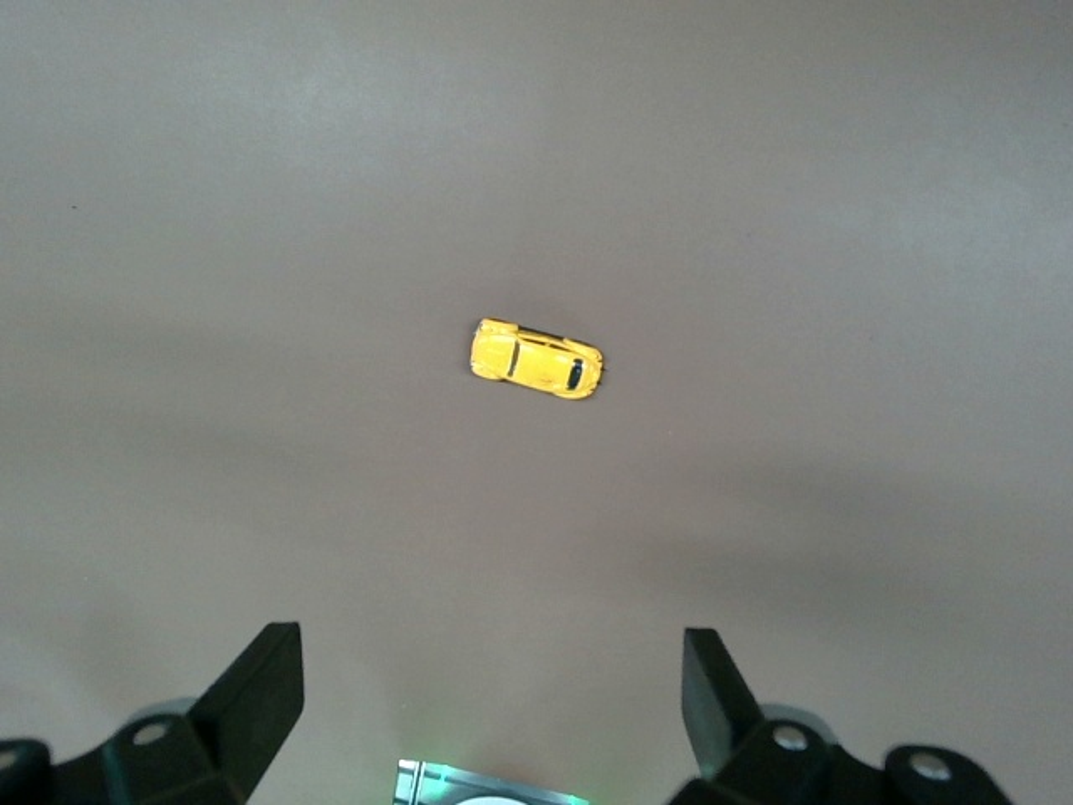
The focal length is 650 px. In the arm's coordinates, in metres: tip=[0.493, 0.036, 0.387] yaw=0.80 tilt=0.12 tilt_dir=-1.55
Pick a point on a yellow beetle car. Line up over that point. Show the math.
Yellow beetle car: pixel (533, 359)
Spot straight below the gripper: (561, 387)
Gap right in the picture ≈ -0.022 m
Gap up in the picture ≈ 0.024 m
Picture right, in the arm's axes = (cos(yaw), sin(yaw)) = (cos(0.80), sin(0.80)) = (0.697, 0.717)
Picture up, in the arm's axes = (-sin(yaw), cos(yaw)) = (-0.717, 0.697)
Move = gap right × picture right + gap up × picture up = -0.022 × (0.697, 0.717) + 0.024 × (-0.717, 0.697) = (-0.033, 0.001) m
New position = tip + move = (0.493, 0.036) + (-0.033, 0.001) = (0.460, 0.037) m
Distance to move = √((-0.033)² + 0.001²) = 0.033 m
Lined up already (within 0.02 m)? 0.033 ≥ 0.02, so no
